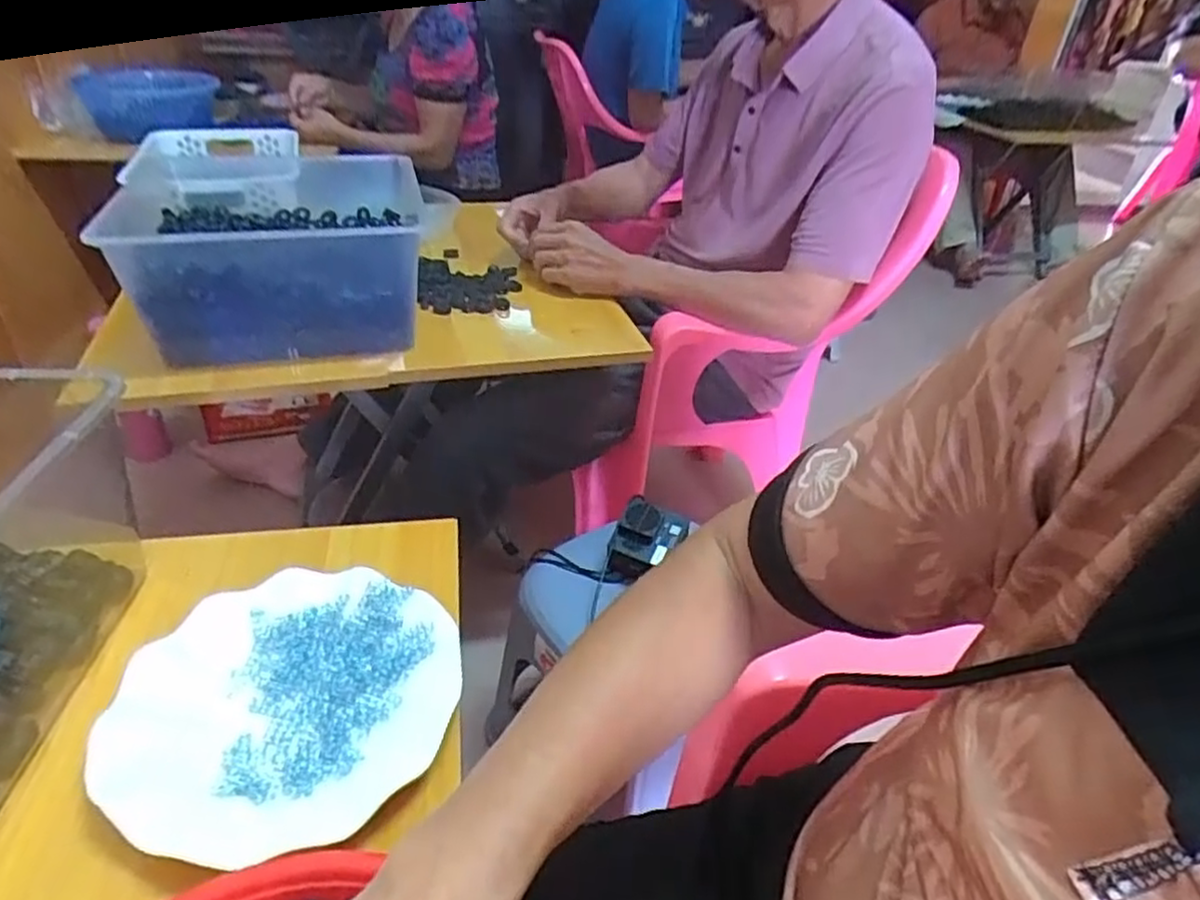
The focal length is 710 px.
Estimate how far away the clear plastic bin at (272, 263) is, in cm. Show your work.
Edge pixels: (81, 239), (420, 239)
True size ≈ 38.6 cm
Size in pixels = 420 - 81 = 339 px
Depth = focal length * true size / size in pixels = 710 * 38.6 / 339 = 80.8 cm
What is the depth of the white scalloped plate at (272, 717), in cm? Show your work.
Edge pixels: (92, 724), (449, 722)
True size ≈ 20.3 cm
Size in pixels = sqrt((449 - 92)^2 + (724 - 722)^2) = 357 px
Depth = focal length * true size / size in pixels = 710 * 20.3 / 357 = 40.4 cm
